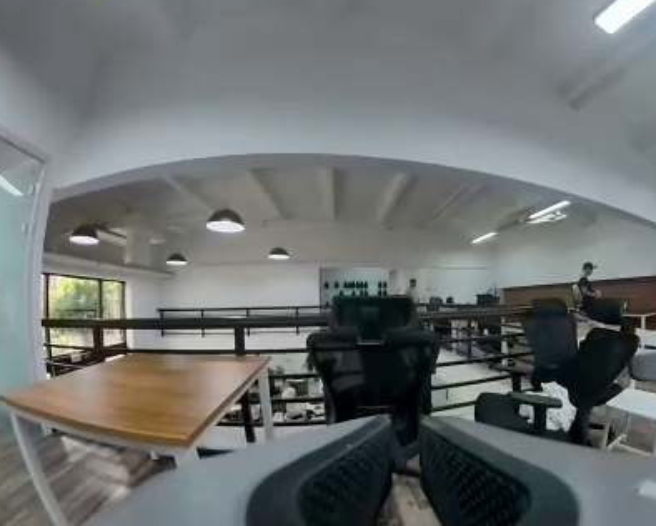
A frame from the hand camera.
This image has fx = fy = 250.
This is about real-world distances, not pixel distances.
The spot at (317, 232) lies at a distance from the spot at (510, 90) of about 16.2 ft.
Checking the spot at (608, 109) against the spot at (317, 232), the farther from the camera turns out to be the spot at (317, 232).
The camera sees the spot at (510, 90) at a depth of 6.4 ft.
